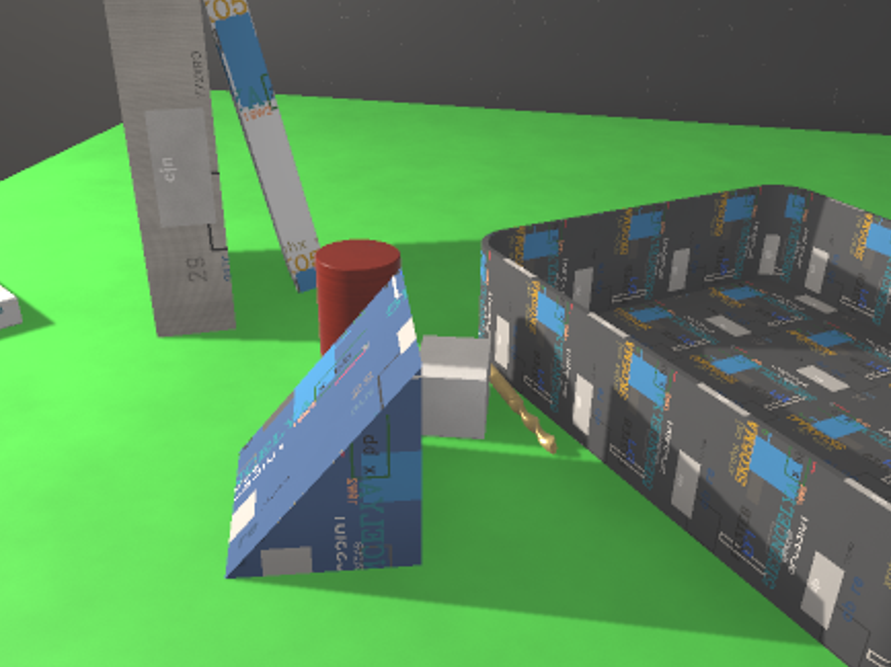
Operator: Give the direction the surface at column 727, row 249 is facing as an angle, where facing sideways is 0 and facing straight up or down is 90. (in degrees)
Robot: 0°
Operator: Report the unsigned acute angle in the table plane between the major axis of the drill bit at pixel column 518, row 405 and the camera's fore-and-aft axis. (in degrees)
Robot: 20°
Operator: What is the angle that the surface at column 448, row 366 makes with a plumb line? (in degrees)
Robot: 89°
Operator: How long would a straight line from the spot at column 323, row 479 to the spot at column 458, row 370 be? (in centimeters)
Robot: 13 centimetres
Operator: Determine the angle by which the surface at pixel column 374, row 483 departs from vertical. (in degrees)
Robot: 0°
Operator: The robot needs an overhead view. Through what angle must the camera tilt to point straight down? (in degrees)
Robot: 64°
